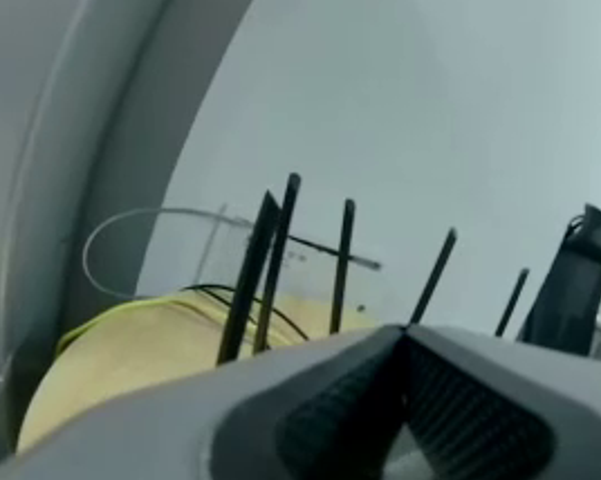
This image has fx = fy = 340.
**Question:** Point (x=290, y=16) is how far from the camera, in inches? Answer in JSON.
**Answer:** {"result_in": 17.4}

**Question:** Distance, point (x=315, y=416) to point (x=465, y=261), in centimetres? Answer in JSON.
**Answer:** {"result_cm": 67.1}

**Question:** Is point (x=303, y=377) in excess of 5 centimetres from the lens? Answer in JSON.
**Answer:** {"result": true}

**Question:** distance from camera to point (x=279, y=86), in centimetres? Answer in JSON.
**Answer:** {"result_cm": 48.0}

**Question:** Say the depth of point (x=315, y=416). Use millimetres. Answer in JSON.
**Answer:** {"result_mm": 77}

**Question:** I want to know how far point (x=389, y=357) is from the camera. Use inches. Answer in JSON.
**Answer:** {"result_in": 4.0}

